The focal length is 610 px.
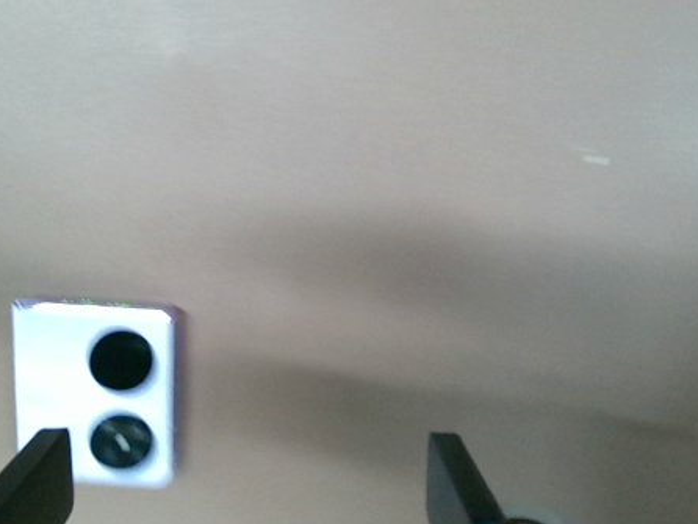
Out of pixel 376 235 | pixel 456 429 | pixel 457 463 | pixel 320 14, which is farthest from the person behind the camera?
pixel 456 429

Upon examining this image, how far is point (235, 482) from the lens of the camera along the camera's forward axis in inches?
11.95

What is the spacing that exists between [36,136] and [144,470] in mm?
166

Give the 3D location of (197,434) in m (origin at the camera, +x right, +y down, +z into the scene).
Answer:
(-0.075, 0.085, 0.298)

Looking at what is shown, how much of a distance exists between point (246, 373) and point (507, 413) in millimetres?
126

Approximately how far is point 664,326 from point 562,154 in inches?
3.70

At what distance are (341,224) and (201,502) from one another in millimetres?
158

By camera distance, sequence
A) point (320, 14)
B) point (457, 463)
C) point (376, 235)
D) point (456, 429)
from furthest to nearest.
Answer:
point (456, 429) → point (376, 235) → point (320, 14) → point (457, 463)

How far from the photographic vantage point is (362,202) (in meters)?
0.275

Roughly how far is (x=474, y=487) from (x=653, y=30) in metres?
0.225

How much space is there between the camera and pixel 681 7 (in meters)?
0.262

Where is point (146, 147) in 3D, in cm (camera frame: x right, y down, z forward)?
(-9.2, -5.2, 26.6)

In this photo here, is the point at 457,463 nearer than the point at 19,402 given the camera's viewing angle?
Yes

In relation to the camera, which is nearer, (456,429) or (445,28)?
(445,28)

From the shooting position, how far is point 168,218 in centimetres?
27.3

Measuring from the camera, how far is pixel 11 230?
0.271m

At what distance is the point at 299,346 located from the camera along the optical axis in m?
0.289

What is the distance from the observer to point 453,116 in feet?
0.879

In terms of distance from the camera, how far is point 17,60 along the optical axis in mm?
255

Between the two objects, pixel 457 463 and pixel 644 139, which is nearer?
pixel 457 463

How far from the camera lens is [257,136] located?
26.7 centimetres

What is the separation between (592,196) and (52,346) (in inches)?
10.08

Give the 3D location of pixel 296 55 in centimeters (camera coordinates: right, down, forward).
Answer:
(-2.3, -9.1, 26.0)
